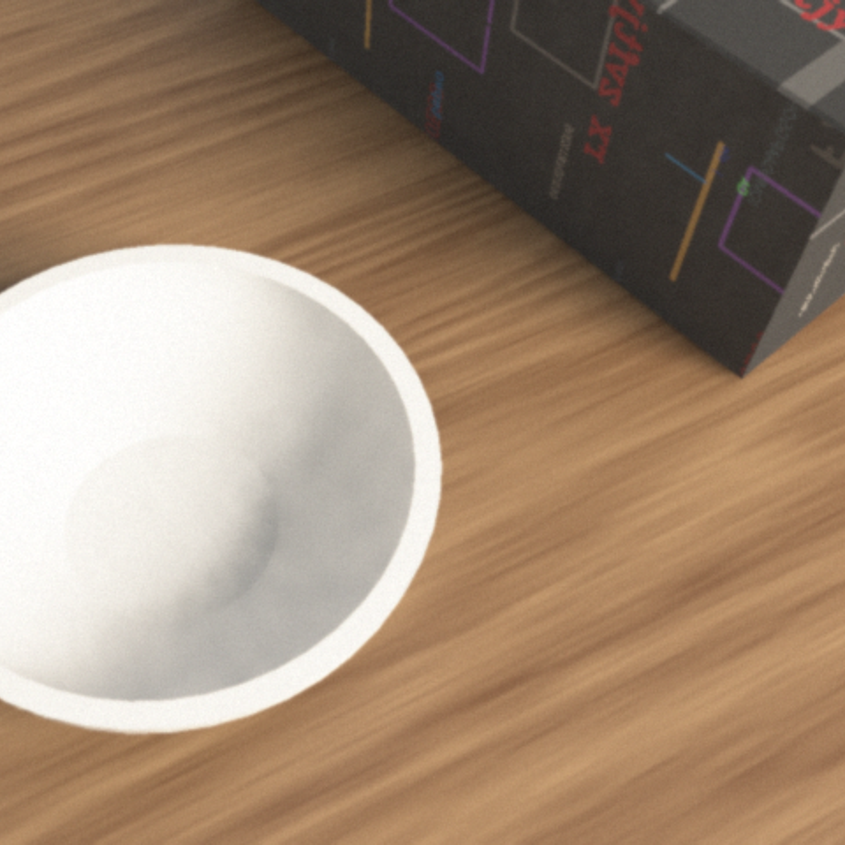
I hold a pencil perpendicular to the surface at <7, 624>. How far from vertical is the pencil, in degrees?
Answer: 40 deg.
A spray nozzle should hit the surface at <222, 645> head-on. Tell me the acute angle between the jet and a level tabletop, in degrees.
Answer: 57 deg.
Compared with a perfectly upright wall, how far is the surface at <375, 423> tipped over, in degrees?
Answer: 38 deg.
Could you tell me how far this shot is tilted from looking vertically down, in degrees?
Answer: 34 deg.
